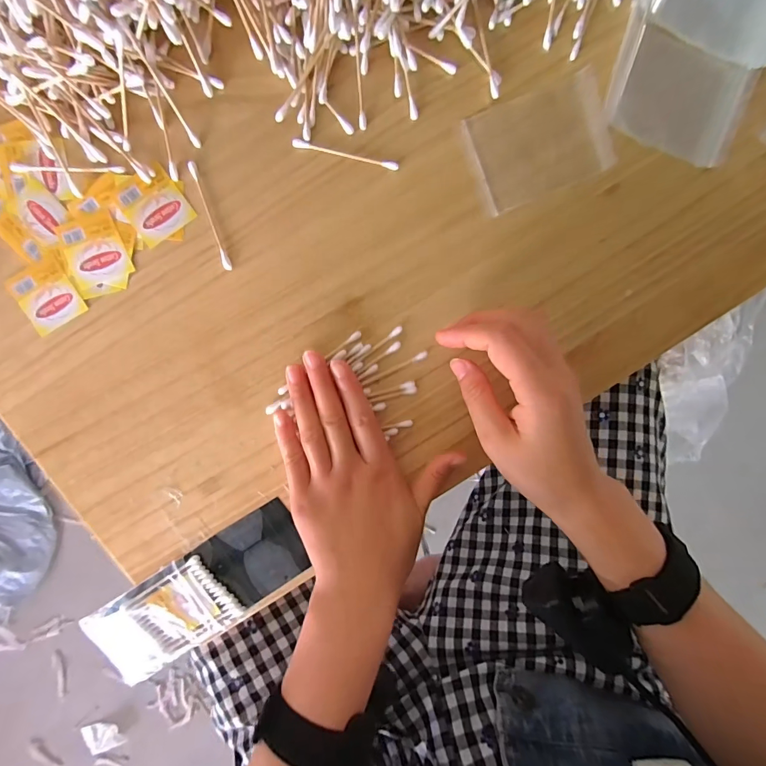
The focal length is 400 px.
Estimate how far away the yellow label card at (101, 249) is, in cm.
26.4
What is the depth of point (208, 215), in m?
0.264
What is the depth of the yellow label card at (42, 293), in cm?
26.7
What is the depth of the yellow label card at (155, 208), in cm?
26.3
